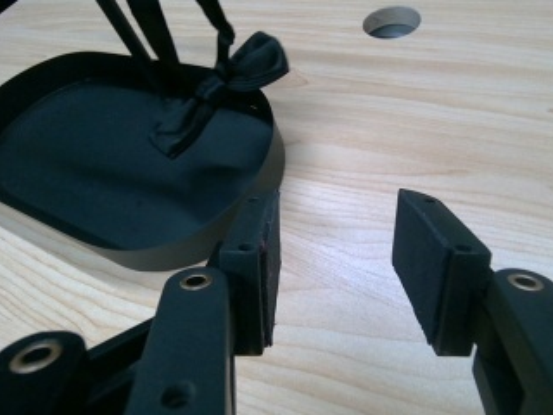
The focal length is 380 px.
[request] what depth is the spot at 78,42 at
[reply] 17.6 in
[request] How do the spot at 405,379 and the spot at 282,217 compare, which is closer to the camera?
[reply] the spot at 405,379
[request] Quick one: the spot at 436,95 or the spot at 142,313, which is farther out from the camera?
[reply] the spot at 436,95
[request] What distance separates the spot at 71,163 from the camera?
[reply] 12.6 in
